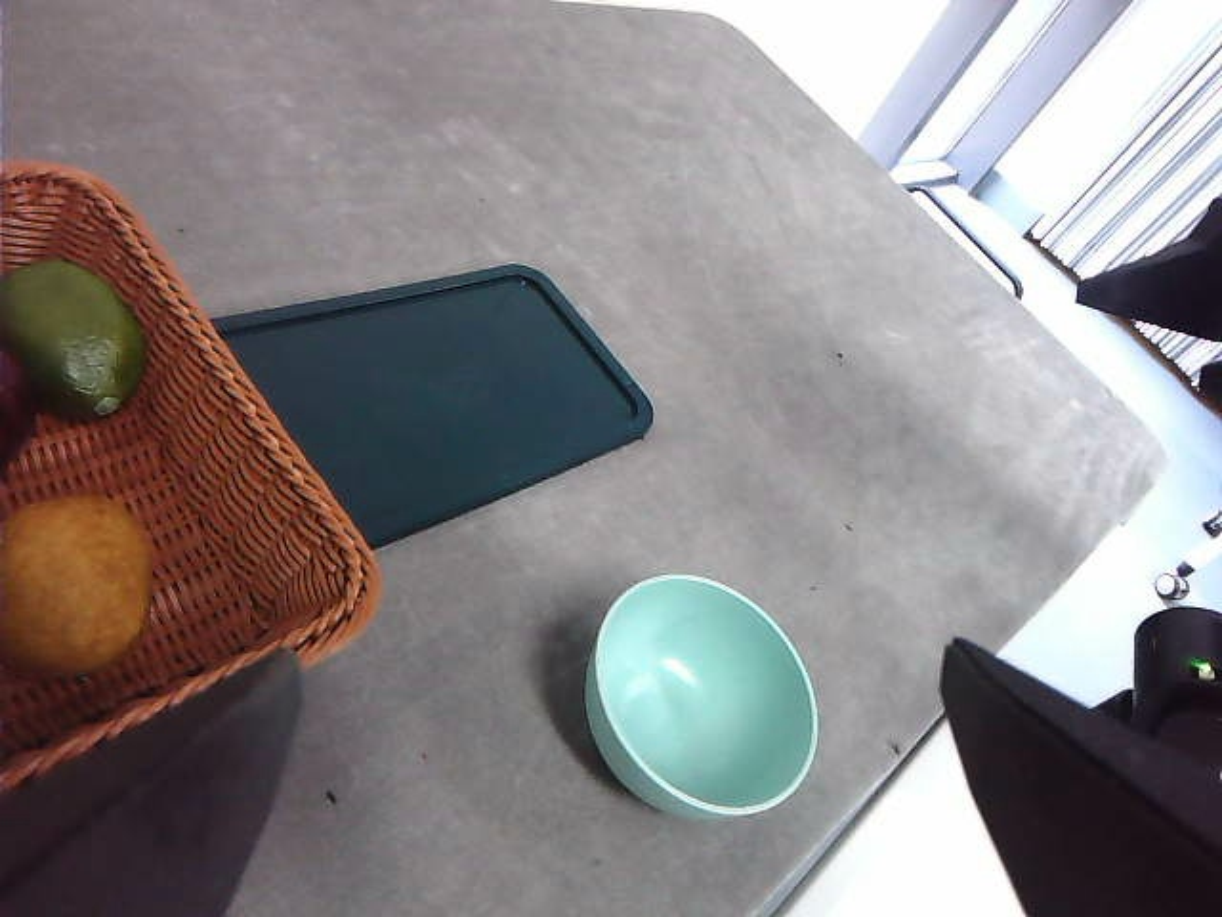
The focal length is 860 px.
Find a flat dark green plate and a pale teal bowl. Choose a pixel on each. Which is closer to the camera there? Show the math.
Flat dark green plate: at (422, 392), depth ≈ 52.1 cm
Pale teal bowl: at (701, 698), depth ≈ 46.3 cm
Depths: 46.3 < 52.1
Answer: pale teal bowl
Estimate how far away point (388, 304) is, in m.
0.554
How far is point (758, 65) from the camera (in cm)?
108.6
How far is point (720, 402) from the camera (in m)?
0.643
